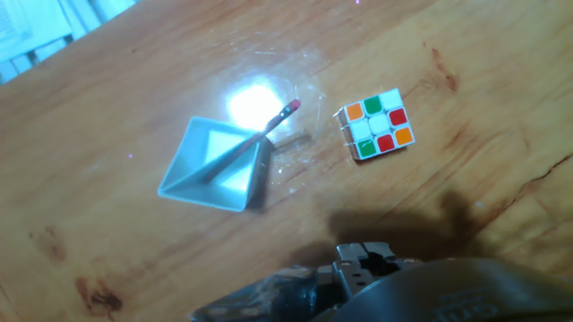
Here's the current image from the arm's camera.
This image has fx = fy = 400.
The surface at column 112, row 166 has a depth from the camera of 0.446 m.
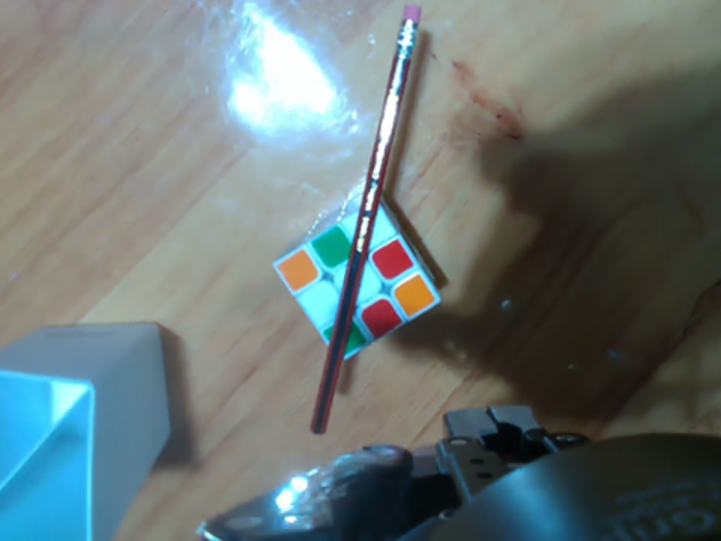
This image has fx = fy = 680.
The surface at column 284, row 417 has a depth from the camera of 0.374 m.
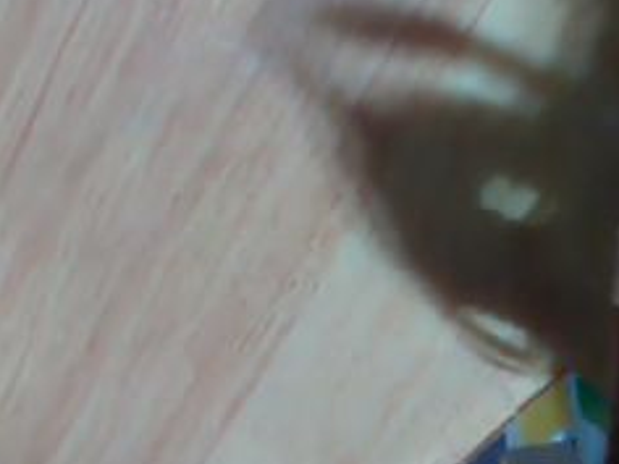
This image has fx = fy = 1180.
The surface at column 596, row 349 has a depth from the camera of 0.252 m.
